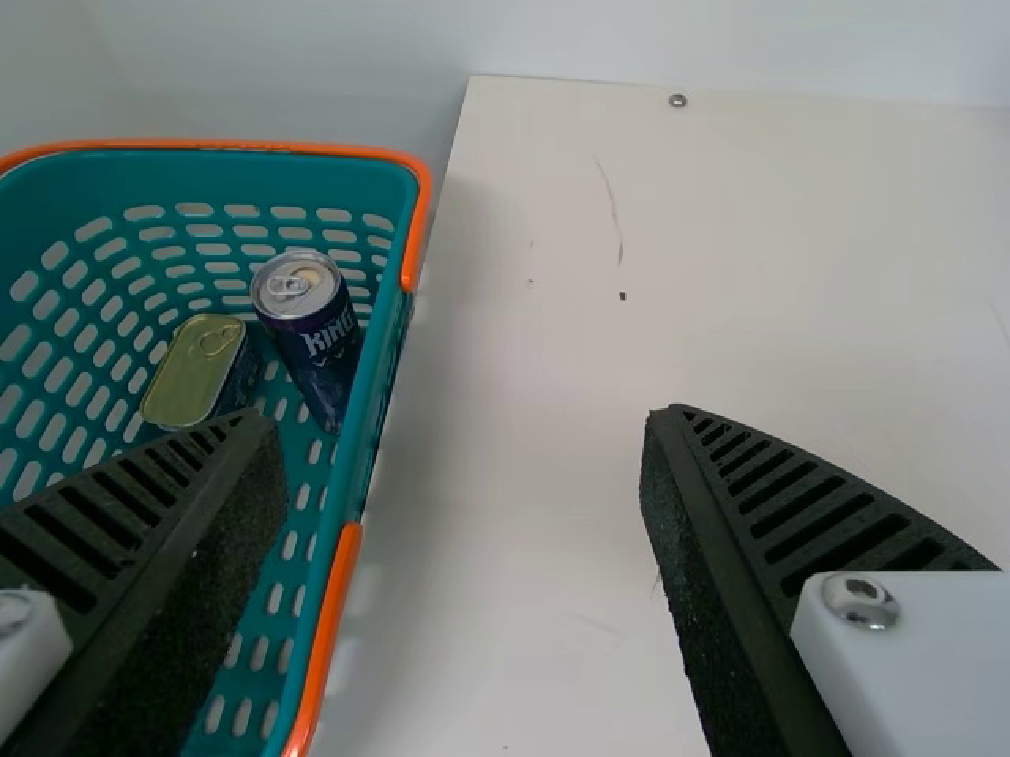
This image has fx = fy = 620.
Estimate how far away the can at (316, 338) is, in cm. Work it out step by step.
Actual size ≈ 5.1 cm
Edge pixels: (283, 357), (355, 318)
Size in the image = √((355 − 283)² + (357 − 318)²) = 82 px
Distance = focal length × actual size / size in the image = 620 × 5.1 / 82 = 38.6 cm
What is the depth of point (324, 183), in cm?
41.2
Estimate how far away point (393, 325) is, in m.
0.309
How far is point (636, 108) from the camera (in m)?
0.486
